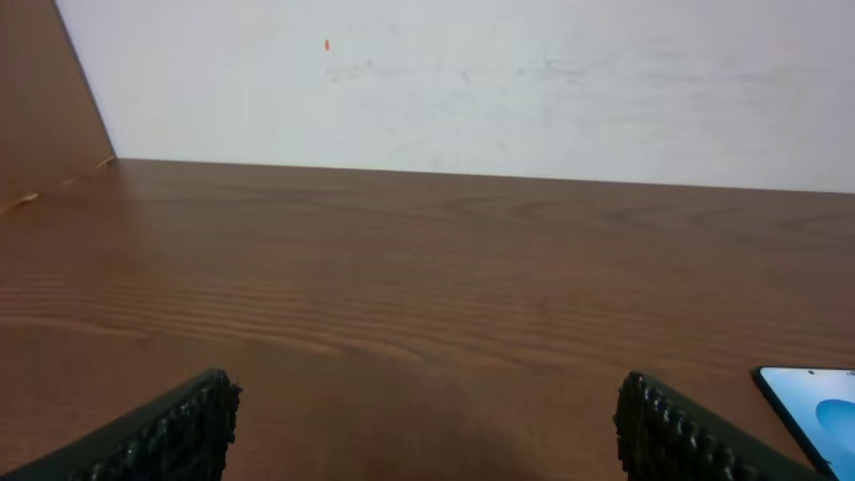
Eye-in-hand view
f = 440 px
(1) Need to know: does aligning with the phone @ (808, 393) require a leftward move of the jaws? Return a boolean.
Solution: False
(2) tcp to the phone @ (808, 393) along the approach axis, how far
Solution: Approximately 14.2 cm
(3) For the gripper to line up with the phone @ (808, 393), what vertical move in the gripper's own frame is needed?
Solution: 14.4 cm down
